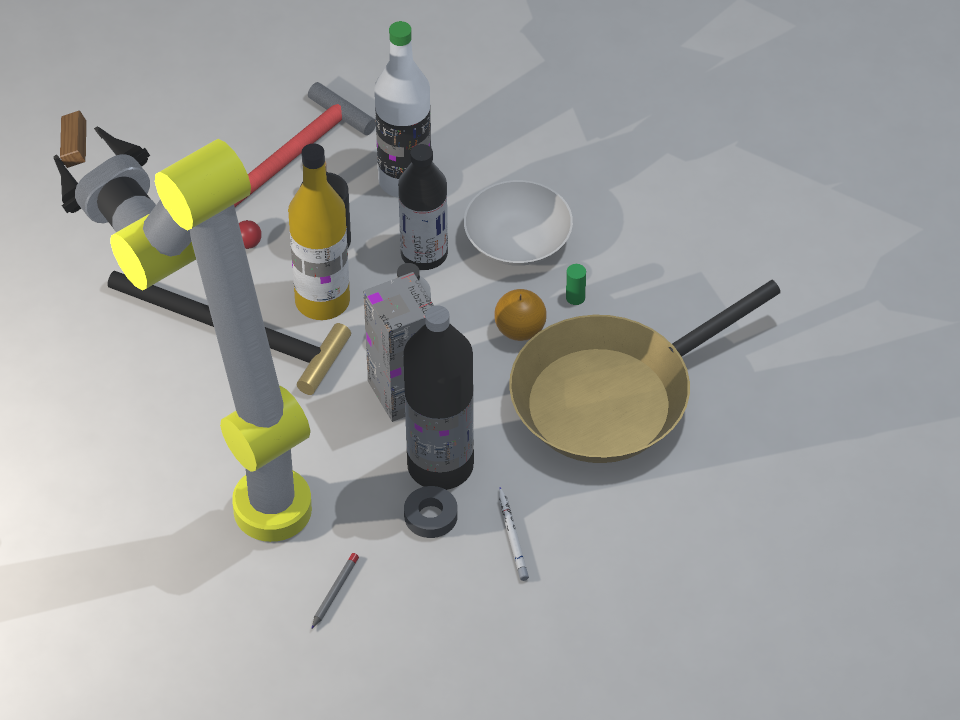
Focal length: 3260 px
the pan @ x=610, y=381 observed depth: 4.38 m
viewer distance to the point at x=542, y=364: 4.39 m
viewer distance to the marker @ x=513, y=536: 4.21 m
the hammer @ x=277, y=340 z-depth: 4.40 m
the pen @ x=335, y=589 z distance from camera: 4.16 m
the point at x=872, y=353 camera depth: 4.41 m
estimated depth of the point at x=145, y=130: 4.67 m
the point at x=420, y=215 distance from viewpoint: 4.42 m
